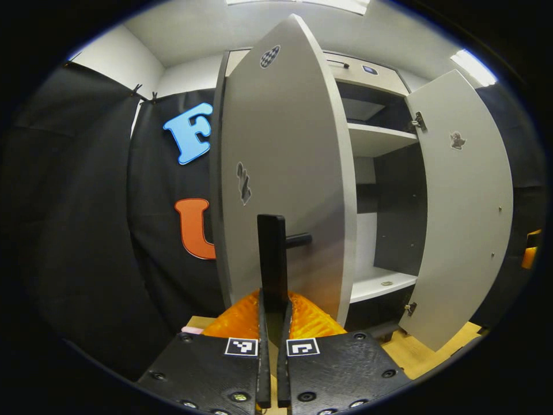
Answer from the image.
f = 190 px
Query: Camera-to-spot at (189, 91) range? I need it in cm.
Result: 67.9 centimeters
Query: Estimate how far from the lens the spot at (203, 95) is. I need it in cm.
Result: 69.3 centimeters
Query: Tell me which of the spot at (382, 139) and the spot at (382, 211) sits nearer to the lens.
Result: the spot at (382, 139)
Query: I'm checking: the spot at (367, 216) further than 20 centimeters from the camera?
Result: yes
